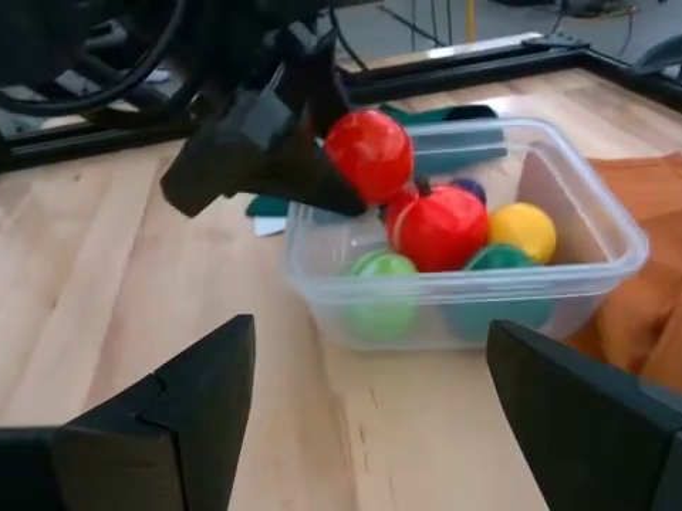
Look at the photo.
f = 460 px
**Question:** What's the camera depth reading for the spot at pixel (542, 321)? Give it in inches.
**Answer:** 9

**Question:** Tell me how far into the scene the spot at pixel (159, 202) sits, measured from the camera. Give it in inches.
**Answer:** 17

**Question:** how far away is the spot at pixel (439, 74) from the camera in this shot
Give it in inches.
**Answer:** 23

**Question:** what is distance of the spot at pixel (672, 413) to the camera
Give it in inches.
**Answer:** 3

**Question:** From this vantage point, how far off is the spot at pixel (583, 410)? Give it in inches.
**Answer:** 3

